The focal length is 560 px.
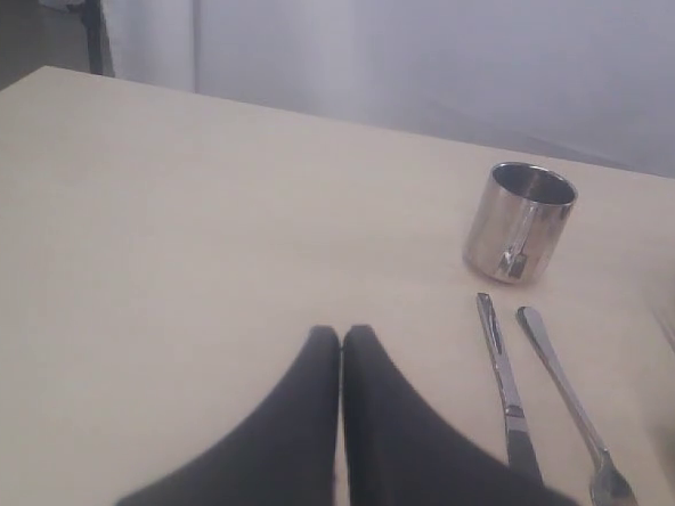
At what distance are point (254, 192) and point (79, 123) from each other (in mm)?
185

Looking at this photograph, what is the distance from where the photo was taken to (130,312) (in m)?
0.345

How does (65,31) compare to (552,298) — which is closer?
(552,298)

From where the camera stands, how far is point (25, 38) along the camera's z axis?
2.290 m

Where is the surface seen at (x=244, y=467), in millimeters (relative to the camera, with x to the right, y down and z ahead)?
(-10, 24, 65)

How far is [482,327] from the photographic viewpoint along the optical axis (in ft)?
1.281

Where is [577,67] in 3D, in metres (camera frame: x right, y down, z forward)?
(0.347, -0.268, 0.802)

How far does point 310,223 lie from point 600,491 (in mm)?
267

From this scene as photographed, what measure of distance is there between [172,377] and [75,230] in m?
0.152

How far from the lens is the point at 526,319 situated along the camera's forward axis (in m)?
0.402

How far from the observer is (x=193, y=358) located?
32.4cm

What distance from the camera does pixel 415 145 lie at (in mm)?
624

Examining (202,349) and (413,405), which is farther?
(202,349)

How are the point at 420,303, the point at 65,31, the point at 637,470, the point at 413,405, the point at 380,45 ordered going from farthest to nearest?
1. the point at 65,31
2. the point at 380,45
3. the point at 420,303
4. the point at 637,470
5. the point at 413,405

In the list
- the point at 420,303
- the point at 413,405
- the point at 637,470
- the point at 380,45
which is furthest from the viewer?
the point at 380,45

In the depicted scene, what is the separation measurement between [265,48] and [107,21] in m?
0.208

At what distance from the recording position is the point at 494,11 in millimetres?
761

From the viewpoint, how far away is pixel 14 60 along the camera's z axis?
2095 millimetres

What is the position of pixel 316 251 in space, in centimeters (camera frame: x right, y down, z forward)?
(-1.6, -0.1, 42.7)

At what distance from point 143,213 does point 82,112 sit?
0.598 feet

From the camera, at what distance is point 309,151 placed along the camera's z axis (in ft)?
1.847

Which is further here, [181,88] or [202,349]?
[181,88]

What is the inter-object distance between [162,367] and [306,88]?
597mm
